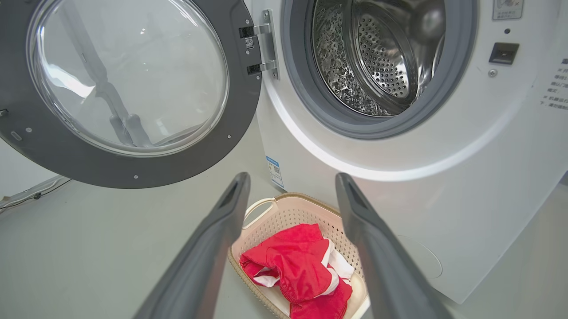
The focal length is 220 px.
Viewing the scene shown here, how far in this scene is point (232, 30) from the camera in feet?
1.309

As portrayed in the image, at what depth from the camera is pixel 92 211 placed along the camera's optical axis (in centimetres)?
74.9

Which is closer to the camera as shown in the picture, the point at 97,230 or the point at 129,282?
the point at 129,282

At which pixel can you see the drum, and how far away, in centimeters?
(377, 57), 60.9 centimeters

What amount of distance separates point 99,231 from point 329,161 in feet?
2.396

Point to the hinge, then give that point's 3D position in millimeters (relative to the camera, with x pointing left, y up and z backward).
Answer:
[266, 44], at (34, 238, -448)

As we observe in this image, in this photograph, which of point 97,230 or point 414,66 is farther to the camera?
point 97,230

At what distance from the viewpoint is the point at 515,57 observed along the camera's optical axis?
0.687ft

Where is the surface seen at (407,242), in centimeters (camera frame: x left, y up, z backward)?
(-23.7, -15.9, -41.4)

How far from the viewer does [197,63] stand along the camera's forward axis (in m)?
0.383

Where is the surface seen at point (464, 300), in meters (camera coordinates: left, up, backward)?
(-0.332, -0.260, -0.385)

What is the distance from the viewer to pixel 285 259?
390 millimetres

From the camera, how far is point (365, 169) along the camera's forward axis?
424 millimetres

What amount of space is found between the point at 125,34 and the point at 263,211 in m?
0.506

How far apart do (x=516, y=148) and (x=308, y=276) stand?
1.091 ft

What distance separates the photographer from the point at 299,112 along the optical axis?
1.622 ft

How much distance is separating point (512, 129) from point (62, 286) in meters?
0.927

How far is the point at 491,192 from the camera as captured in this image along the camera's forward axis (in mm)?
269

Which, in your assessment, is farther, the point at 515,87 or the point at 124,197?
the point at 124,197
